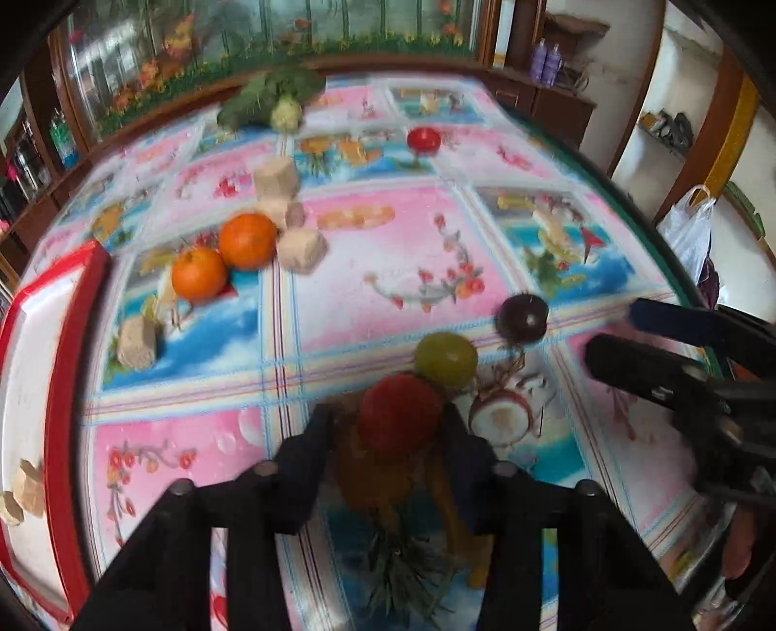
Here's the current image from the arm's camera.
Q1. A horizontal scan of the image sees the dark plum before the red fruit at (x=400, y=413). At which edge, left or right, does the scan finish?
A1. left

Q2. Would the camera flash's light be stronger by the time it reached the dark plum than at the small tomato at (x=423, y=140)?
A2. yes

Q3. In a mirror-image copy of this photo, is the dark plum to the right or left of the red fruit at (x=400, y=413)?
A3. left

